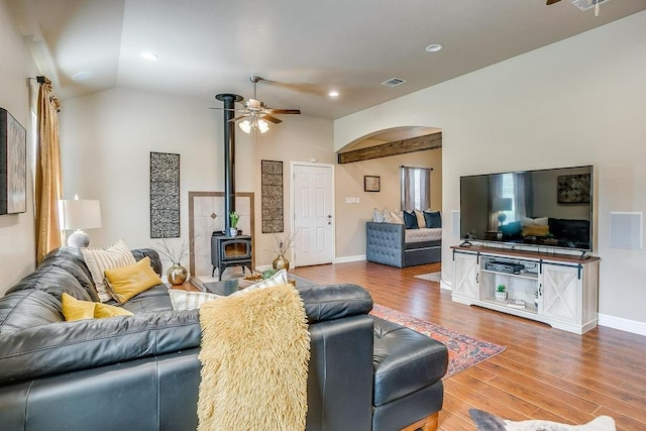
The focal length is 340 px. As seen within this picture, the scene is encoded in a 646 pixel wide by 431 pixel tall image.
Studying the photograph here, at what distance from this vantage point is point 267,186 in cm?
638

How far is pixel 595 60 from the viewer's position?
3.46 m

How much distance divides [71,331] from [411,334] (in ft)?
5.47

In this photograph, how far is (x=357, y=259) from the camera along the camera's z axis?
747 cm

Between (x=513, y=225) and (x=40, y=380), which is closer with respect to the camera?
(x=40, y=380)

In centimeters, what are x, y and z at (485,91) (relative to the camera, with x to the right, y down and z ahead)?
(208, -160, 443)

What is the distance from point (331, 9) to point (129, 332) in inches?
115

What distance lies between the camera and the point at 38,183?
3.24m

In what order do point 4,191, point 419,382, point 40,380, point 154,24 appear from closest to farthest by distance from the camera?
point 40,380 < point 419,382 < point 4,191 < point 154,24

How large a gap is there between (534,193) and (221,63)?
12.6 feet

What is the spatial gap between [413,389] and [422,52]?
3546 mm

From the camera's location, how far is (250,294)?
1.34 meters

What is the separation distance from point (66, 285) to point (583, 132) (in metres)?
4.70

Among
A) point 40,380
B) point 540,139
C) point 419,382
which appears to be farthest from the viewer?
point 540,139

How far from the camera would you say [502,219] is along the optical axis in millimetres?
4070

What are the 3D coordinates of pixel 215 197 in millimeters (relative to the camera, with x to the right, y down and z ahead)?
(-1822, -308, 5836)

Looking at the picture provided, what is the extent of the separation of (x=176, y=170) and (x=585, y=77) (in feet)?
17.9

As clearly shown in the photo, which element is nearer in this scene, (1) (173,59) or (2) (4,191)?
(2) (4,191)

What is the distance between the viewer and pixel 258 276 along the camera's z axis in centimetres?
402

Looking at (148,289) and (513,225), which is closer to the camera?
(148,289)

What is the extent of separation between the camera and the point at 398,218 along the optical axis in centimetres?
743

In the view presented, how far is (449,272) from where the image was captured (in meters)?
4.95

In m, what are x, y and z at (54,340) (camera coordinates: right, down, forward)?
(-0.82, 0.38, 1.05)
